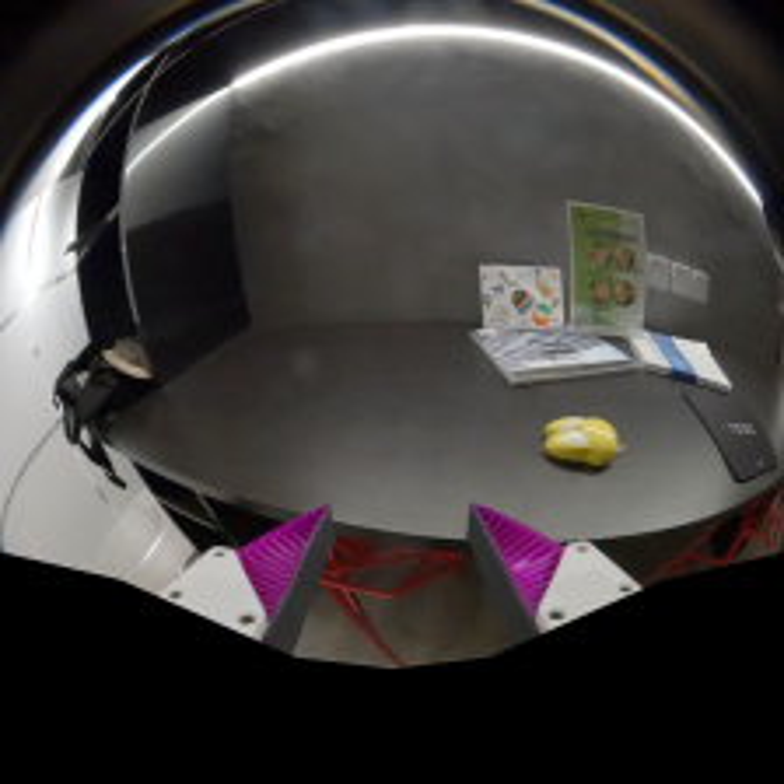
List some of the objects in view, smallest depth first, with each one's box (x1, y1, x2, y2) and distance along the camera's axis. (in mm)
1. yellow toy: [546, 416, 623, 466], 295 mm
2. green menu sign: [567, 203, 648, 332], 499 mm
3. white illustrated card: [480, 266, 564, 329], 652 mm

